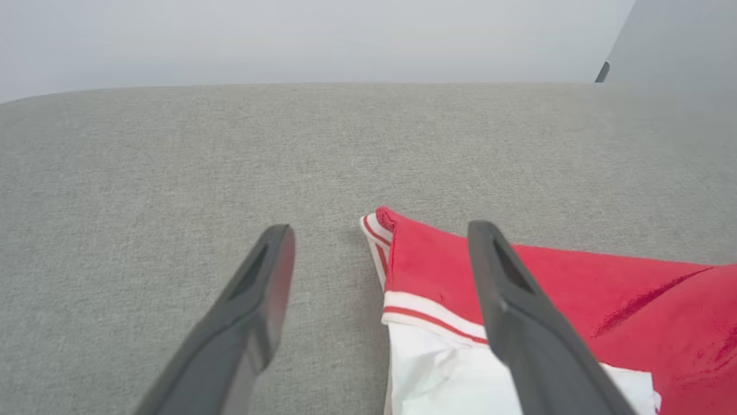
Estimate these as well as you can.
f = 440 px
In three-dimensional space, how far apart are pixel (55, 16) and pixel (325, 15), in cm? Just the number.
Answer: 35.0
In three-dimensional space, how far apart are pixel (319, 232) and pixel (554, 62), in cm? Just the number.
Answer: 62.5
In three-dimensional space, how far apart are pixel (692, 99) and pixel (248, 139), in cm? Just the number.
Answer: 53.8
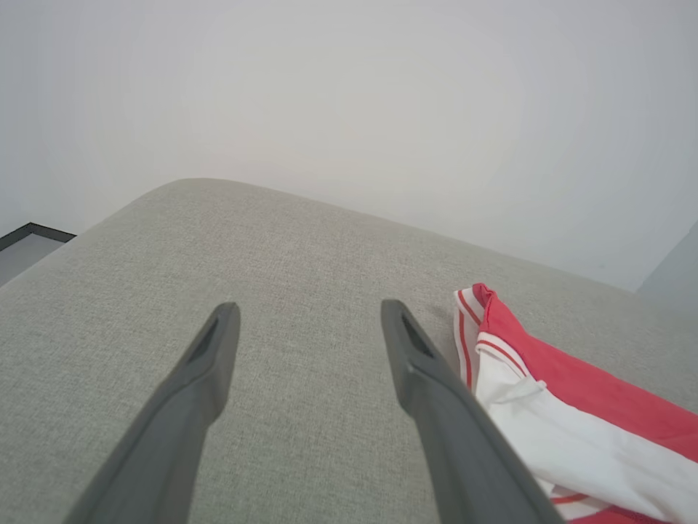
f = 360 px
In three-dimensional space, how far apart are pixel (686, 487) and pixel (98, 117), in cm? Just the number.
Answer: 96.6
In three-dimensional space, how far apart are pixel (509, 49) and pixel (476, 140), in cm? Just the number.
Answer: 14.2
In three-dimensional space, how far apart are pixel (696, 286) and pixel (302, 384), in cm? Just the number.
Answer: 100.9
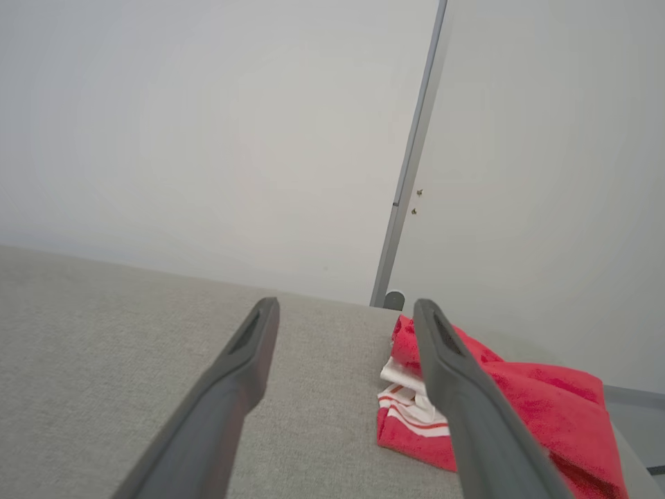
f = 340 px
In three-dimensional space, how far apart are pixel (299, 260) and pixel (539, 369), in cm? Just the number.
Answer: 45.3
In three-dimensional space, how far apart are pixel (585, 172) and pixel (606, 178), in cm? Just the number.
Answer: 4.7
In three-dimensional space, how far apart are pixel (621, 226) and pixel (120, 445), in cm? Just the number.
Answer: 89.1
